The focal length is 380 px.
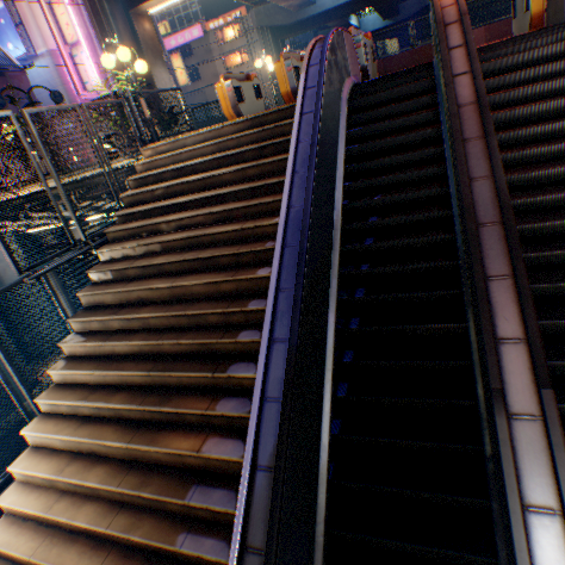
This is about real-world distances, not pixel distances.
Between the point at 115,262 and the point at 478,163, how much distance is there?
574 cm

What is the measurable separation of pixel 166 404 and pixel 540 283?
4.49 m

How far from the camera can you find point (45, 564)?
4469 millimetres

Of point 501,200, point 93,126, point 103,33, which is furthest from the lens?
point 103,33

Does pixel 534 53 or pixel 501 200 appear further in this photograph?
pixel 534 53

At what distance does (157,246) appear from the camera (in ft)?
20.8

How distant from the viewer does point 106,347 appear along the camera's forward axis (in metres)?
5.77

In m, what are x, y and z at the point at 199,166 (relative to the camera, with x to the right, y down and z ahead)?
(-1.55, -2.18, 6.96)

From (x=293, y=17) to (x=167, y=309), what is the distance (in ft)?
121

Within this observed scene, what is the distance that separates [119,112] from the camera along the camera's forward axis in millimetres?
8111

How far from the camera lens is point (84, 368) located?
5639 mm

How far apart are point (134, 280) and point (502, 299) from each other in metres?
5.23

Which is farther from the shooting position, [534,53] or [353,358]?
[534,53]

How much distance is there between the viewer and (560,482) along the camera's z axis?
2.52 meters

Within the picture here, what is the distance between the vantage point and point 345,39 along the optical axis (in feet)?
23.5

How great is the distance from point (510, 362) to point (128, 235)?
6215 millimetres

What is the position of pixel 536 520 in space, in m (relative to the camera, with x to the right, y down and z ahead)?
(1.61, 1.50, 2.54)

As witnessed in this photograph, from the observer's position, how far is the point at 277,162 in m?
6.09

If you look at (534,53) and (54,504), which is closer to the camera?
(54,504)

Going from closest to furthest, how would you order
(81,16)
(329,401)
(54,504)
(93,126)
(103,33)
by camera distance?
(329,401), (54,504), (93,126), (103,33), (81,16)

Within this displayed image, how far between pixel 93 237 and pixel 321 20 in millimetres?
36231

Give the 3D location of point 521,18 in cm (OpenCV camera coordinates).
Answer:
(512, -568, 792)

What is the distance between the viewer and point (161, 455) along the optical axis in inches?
180
